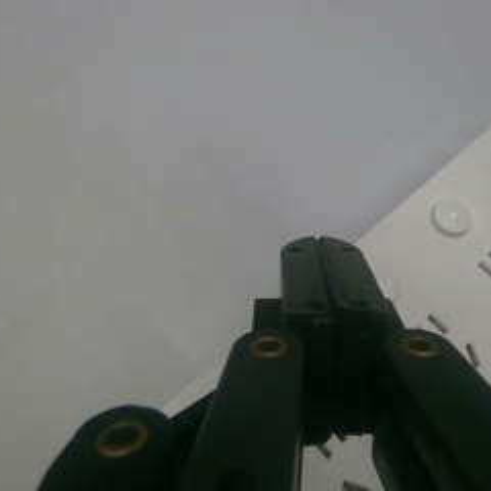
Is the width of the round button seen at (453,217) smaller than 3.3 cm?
Yes.
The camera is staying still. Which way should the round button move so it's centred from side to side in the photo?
left
